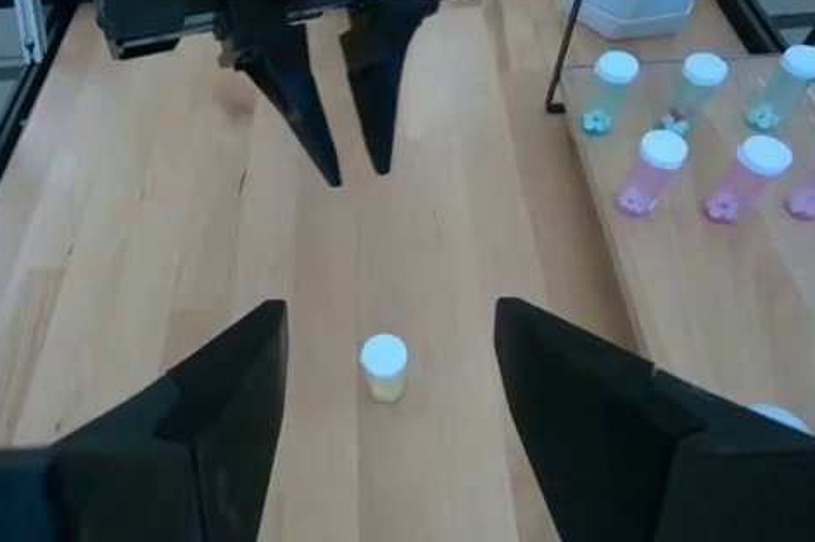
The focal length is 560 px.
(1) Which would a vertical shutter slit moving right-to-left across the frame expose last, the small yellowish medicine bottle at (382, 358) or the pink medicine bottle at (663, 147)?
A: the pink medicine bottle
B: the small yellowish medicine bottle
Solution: B
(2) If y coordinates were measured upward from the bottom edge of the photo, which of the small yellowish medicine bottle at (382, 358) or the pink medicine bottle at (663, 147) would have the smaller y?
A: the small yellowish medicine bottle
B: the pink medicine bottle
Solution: A
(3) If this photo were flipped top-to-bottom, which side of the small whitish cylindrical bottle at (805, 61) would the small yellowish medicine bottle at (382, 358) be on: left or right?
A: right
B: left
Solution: B
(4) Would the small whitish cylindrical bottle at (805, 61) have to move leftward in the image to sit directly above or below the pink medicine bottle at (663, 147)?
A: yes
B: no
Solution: A
